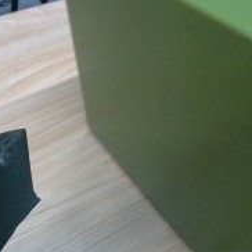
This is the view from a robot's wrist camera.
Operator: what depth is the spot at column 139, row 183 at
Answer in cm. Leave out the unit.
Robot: 18.5
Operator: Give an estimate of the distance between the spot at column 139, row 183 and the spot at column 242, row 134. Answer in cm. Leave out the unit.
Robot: 10.7
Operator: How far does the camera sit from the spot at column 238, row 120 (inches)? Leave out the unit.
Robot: 3.4
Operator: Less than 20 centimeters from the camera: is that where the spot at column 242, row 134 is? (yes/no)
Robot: yes
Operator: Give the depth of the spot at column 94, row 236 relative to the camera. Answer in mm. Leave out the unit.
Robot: 170
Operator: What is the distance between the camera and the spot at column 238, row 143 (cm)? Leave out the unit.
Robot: 8.9
